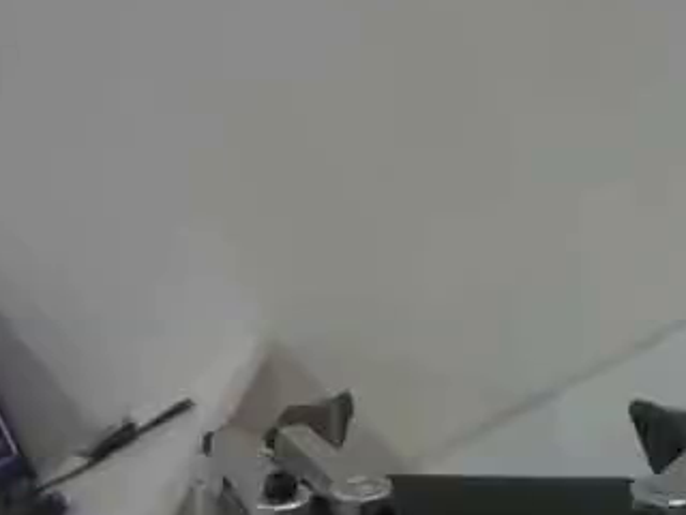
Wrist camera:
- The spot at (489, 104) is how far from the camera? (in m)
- Its depth is about 0.617m.
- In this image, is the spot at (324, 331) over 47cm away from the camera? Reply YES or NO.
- YES
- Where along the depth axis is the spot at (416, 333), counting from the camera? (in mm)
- The spot at (416, 333) sits about 701mm away.
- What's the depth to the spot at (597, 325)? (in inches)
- Roughly 26.2in.
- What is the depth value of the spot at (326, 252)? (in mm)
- Approximately 689mm.
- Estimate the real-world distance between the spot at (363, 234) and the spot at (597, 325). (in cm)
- 24.4cm or so.
